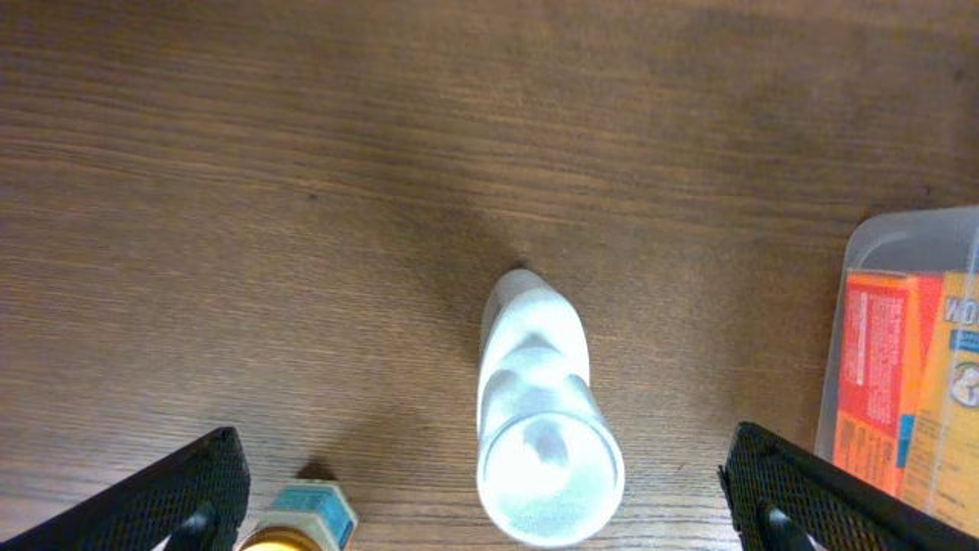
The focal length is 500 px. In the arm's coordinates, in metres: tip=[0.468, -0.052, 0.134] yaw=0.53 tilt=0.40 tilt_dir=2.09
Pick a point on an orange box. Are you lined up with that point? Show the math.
Orange box: at (892, 299)
Spot straight below the gripper: (489, 441)
Gap right in the image: about 0.167 m
Gap up in the image: about 0.020 m
Image right, in the arm's axes = (cos(yaw), sin(yaw)) = (cos(0.53), sin(0.53)) = (0.863, 0.506)
Image up, in the arm's axes = (-sin(yaw), cos(yaw)) = (-0.506, 0.863)
Move = gap right * image right + gap up * image up = 0.167 * (0.863, 0.506) + 0.020 * (-0.506, 0.863) = (0.134, 0.102) m
Target = tip + move = (0.468, -0.052) + (0.134, 0.102) = (0.602, 0.050) m
Distance to move = sqrt(0.134^2 + 0.102^2) = 0.168 m
Lined up (within 0.02 m)? 0.168 >= 0.02, so no
